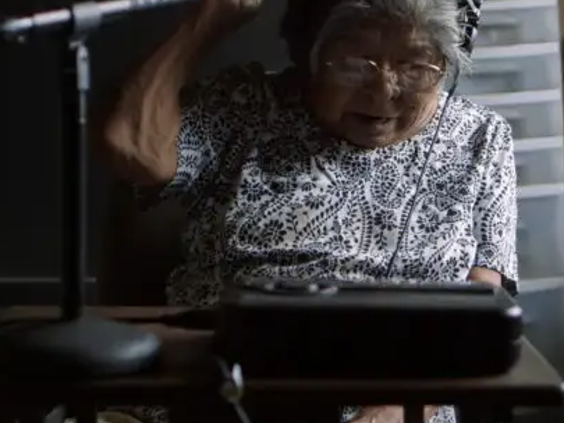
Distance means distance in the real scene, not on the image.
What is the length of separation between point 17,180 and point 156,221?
126 cm

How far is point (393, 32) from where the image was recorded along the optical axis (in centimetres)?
173

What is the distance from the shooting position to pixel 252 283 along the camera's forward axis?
50.6 inches

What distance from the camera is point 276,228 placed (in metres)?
1.78

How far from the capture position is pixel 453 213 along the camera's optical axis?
180cm

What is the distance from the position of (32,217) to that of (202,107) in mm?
1339

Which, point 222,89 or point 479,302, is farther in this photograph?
point 222,89

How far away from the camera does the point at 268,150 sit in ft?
5.96

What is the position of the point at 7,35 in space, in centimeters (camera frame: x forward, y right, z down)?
(110, -21, -14)

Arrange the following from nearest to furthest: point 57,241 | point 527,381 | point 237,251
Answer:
point 527,381, point 237,251, point 57,241

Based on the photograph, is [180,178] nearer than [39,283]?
Yes

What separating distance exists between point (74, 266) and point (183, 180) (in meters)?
0.60

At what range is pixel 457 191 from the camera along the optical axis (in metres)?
1.81

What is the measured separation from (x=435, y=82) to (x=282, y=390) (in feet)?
2.43

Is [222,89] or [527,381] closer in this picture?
[527,381]

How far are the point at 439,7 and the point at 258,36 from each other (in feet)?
4.25

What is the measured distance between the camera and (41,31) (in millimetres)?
1141

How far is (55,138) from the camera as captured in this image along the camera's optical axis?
303cm

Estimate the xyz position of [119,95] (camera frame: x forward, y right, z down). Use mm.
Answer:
(1760, -201, -144)

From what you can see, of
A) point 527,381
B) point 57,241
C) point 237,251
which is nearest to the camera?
point 527,381

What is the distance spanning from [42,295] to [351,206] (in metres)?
1.42

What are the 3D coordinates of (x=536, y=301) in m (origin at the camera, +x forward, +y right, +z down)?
(3.28, 0.59, 0.21)

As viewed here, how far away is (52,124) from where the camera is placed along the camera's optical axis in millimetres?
3013
